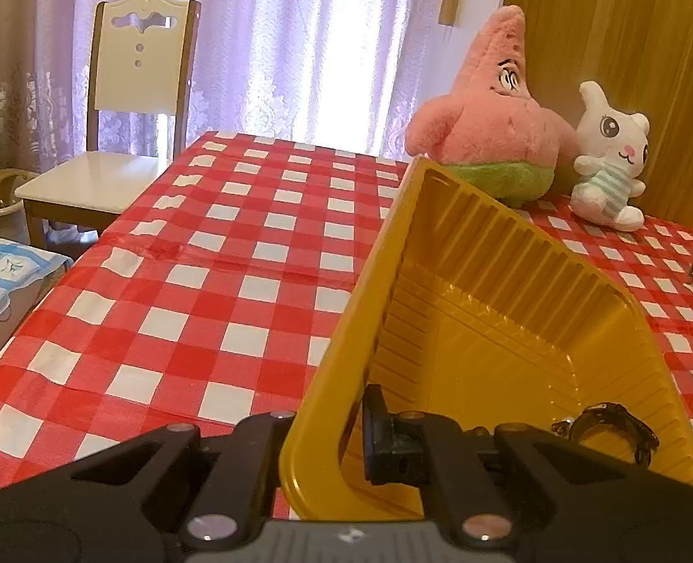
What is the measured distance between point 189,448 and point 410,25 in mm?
1404

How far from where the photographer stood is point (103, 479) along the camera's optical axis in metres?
0.07

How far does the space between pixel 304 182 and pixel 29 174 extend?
1.58m

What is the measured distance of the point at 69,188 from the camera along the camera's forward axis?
1139mm

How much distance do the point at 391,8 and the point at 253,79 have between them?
0.47m

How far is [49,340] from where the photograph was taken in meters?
0.25

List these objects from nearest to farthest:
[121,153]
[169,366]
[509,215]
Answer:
[169,366]
[509,215]
[121,153]

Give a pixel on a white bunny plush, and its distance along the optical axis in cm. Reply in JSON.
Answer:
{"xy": [609, 158], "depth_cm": 50.6}

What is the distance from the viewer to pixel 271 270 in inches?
14.05

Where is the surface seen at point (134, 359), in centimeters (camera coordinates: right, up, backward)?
(-12.5, -4.6, -25.5)

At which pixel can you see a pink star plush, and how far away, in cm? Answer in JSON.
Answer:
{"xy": [489, 120], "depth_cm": 47.0}

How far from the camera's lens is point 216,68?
4.310ft

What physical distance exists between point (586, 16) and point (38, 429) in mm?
704

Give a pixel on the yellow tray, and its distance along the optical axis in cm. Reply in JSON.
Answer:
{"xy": [495, 309], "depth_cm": 32.9}

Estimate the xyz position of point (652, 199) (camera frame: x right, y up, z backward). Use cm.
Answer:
(48.4, 12.9, -62.1)

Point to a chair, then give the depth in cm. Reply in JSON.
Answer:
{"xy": [138, 80], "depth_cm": 125.3}

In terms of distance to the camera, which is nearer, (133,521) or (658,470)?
(133,521)

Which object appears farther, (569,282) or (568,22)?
(568,22)

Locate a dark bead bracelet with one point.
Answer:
(609, 428)

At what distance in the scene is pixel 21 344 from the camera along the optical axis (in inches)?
9.40

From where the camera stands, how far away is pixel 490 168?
1.590 feet

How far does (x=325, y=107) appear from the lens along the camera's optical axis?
1397 millimetres
